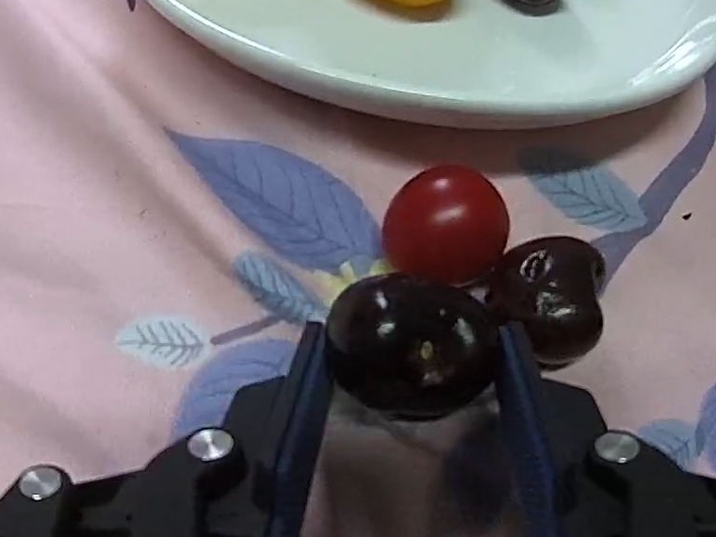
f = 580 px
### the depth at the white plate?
225 millimeters from the camera.

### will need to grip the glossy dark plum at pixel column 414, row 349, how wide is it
About 34 millimeters, judging by the image.

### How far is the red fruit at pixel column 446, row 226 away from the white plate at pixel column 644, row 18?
They're about 153 millimeters apart.

